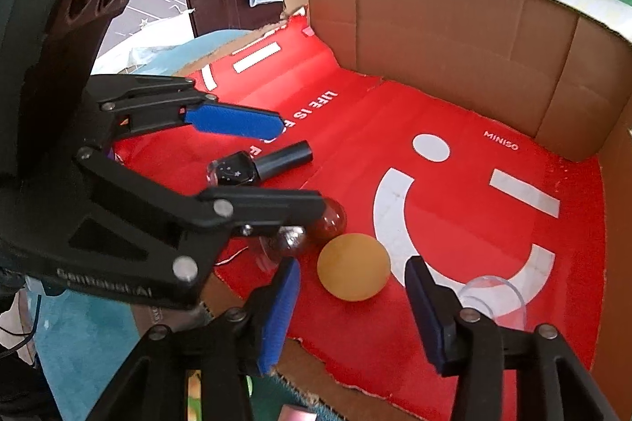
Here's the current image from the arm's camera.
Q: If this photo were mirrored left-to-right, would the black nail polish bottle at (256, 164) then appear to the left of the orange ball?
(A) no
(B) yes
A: A
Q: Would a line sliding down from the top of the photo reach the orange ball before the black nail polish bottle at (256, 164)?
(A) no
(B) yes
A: A
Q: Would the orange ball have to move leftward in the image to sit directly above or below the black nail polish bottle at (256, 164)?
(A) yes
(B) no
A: A
